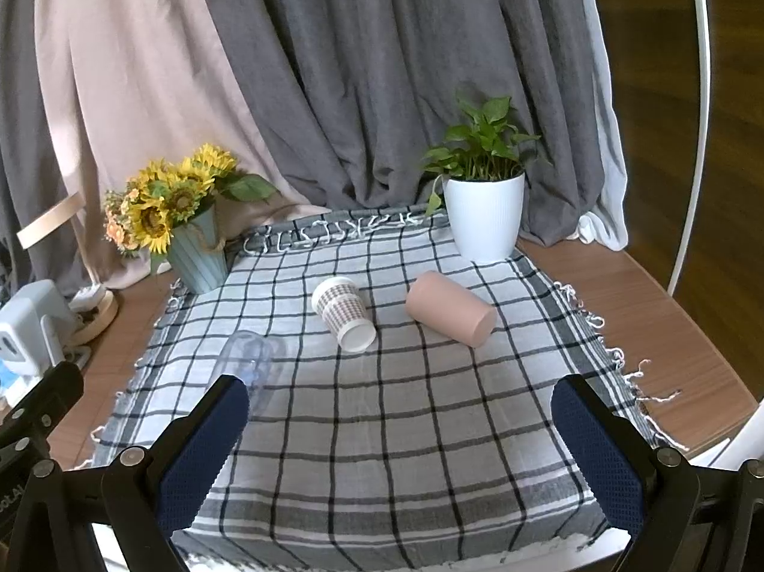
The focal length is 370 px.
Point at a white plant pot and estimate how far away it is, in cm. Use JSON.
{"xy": [482, 210], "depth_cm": 56.3}
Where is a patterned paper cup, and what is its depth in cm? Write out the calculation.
Position in the image: (335, 299)
Edge pixels: (326, 279), (362, 351)
Size in pixels = √((362 − 326)² + (351 − 279)²) = 80 px
Real size ≈ 11.1 cm
Depth = focal length × real size / size in pixels = 370 × 11.1 / 80 = 51.3 cm
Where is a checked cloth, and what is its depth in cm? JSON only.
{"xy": [418, 451], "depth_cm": 35.0}
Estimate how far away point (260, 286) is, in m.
0.660
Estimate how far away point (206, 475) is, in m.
0.078
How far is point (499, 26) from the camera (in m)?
0.503
